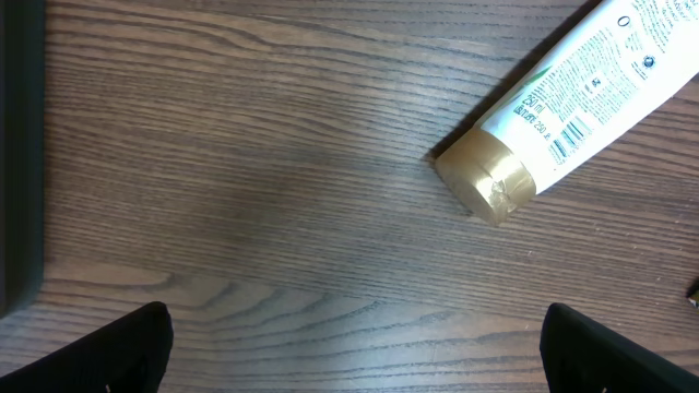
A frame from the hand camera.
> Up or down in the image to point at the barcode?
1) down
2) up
2) up
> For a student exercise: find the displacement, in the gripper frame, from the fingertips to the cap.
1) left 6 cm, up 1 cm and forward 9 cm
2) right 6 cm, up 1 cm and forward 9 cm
2) right 6 cm, up 1 cm and forward 9 cm
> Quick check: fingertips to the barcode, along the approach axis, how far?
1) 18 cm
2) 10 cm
2) 10 cm
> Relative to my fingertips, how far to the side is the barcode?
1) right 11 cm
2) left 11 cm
1) right 11 cm
